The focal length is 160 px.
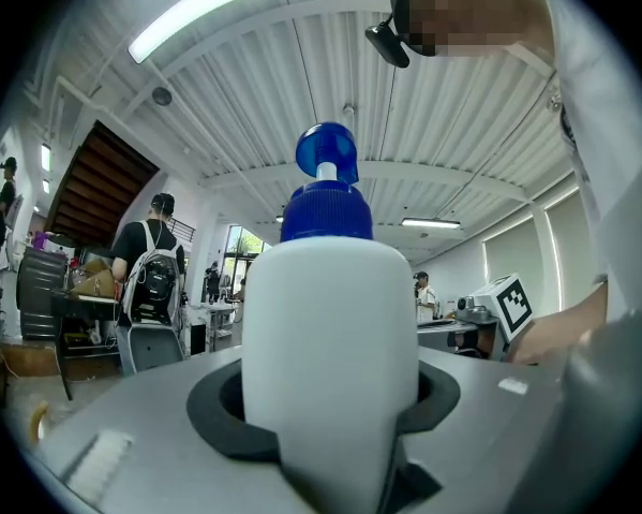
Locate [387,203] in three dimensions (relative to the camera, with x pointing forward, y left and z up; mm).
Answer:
(2838, -1248, 1023)

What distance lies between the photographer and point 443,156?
5.111 feet

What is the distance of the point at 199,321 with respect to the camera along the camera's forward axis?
1926mm

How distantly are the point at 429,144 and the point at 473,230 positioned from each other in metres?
2.979

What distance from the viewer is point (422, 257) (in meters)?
4.977

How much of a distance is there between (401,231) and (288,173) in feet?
9.651

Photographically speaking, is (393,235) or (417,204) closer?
(417,204)

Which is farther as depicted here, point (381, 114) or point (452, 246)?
point (452, 246)

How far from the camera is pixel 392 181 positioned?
2.233 m

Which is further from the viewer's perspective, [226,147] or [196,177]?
[196,177]

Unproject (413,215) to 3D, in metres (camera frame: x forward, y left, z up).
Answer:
(3.080, -1.945, 0.899)

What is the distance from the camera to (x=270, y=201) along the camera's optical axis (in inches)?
122.66

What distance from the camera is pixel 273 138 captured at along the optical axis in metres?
1.689

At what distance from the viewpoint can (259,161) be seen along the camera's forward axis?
2.055 m

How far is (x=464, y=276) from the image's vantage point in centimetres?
356.5

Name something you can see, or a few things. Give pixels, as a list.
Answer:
- bottle [330, 339]

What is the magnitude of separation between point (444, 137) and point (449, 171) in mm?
579

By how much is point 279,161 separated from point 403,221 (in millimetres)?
2329
